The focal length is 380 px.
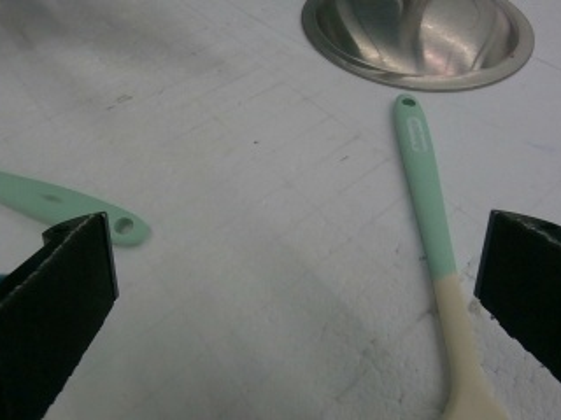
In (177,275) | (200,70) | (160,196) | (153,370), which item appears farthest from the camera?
(200,70)

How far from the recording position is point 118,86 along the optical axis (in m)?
0.216

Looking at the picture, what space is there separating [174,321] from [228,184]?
0.218ft

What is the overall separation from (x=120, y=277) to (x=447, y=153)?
159 millimetres

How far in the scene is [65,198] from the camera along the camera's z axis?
0.158 m

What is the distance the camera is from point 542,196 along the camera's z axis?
0.174 m

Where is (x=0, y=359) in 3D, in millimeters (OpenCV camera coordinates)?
(-41, 22, 53)

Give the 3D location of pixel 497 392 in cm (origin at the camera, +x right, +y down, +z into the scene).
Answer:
(6.9, 5.8, 12.5)

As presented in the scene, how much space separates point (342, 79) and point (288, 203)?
0.314 ft

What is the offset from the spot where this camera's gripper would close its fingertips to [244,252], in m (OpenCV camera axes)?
(-0.016, 0.011, 0.042)

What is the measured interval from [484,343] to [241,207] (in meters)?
0.104

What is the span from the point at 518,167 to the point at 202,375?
16.6 centimetres

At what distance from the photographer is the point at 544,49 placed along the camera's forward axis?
241mm

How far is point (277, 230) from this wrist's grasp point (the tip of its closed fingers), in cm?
4.8

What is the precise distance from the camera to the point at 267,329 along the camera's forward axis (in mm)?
136

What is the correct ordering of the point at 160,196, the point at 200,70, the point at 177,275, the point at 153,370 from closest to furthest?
the point at 153,370
the point at 177,275
the point at 160,196
the point at 200,70

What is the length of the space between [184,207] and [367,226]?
79 millimetres

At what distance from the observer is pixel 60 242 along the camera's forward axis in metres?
0.071

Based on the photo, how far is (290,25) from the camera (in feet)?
0.842

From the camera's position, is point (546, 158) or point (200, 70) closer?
point (546, 158)

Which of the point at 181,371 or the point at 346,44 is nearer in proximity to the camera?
the point at 181,371

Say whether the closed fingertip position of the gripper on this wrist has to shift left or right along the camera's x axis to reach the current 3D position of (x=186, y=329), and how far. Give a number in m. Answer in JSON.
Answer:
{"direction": "left", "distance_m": 0.035}

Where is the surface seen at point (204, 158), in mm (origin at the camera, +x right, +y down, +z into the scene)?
(-38, -25, 184)

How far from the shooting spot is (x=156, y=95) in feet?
0.694

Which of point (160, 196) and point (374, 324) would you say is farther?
point (160, 196)

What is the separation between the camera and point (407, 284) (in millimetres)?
148

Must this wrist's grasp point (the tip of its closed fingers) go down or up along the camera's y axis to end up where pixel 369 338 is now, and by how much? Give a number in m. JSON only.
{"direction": "down", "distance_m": 0.039}
